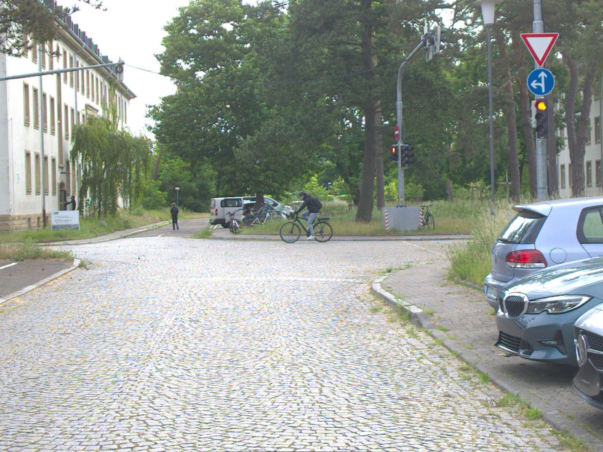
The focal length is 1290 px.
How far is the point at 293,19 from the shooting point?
188 feet

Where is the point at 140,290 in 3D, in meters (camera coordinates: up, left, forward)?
(-1.13, 2.84, 22.68)

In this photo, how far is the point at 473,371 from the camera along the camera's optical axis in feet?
38.5

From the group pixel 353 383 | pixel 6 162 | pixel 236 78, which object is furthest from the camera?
pixel 236 78

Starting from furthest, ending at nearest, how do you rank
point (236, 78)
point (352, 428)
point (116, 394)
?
point (236, 78) > point (116, 394) > point (352, 428)

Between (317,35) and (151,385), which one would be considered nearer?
(151,385)

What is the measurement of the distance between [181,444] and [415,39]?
48.7 meters

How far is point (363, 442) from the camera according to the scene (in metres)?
8.12

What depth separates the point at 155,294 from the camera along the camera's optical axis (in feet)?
70.1

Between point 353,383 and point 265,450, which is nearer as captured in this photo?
point 265,450

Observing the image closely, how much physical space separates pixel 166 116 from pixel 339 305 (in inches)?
2101

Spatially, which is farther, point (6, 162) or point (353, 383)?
point (6, 162)

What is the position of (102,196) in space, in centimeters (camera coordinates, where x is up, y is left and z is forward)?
(179, 1230, 7961)

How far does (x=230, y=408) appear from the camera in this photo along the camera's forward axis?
31.2ft

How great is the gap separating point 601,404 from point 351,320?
801 centimetres

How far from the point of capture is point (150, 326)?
15.8 meters

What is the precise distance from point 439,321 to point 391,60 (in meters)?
41.1

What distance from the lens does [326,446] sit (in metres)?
7.98

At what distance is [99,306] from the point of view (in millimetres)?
19168

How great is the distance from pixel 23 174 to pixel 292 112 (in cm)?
1382

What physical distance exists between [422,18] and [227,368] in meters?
39.6

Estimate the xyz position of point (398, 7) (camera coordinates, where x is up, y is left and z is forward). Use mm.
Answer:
(9242, -4131, 54970)

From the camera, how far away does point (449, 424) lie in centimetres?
894
